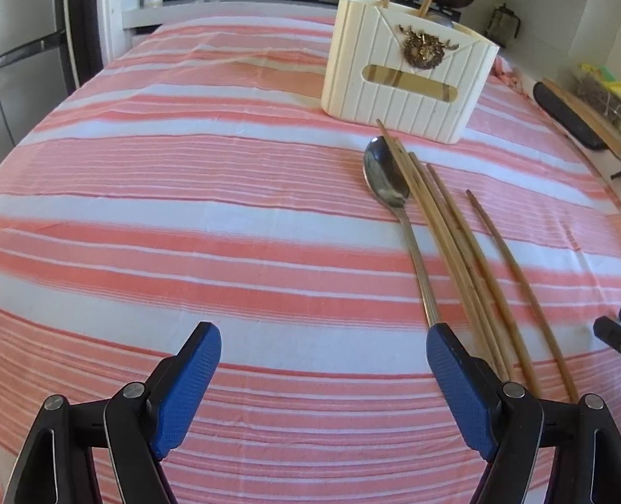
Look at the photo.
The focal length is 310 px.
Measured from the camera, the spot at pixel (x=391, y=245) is 19.5 cm away.
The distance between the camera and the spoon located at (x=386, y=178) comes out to 21.8 cm.
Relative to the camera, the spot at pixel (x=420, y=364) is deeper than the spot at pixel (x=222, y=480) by 4.5 cm.
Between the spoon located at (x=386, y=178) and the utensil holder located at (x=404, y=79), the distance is 11.4 cm.
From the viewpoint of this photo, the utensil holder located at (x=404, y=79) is 24.6 cm away.
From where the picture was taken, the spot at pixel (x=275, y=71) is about 34.8 cm away.
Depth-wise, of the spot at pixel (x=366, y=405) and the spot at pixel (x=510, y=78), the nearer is the spot at pixel (x=366, y=405).
